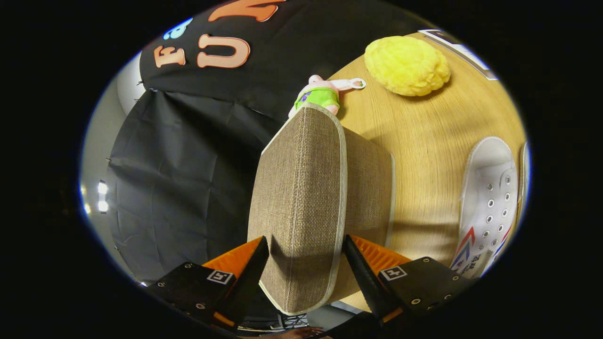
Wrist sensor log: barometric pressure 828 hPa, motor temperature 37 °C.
how far behind the surface at x=410, y=234, depth-wise, is the surface at x=296, y=66? Answer in inches.
15.7
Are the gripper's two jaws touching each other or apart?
The two jaws are apart, with the beige fabric-covered object between them.
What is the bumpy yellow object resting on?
It is resting on the light wooden surface.
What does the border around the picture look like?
The picture is a rounded fisheye view surrounded by a black border.
The small pink plush toy at x=320, y=93: more than 10 in from the lens or not? Answer yes or no.
Yes.
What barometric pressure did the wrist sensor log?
The logged barometric pressure was 828 hPa.
Is distance camera to the wooden table at x=423, y=155 smaller than 4.3 in? Answer yes or no.
No.
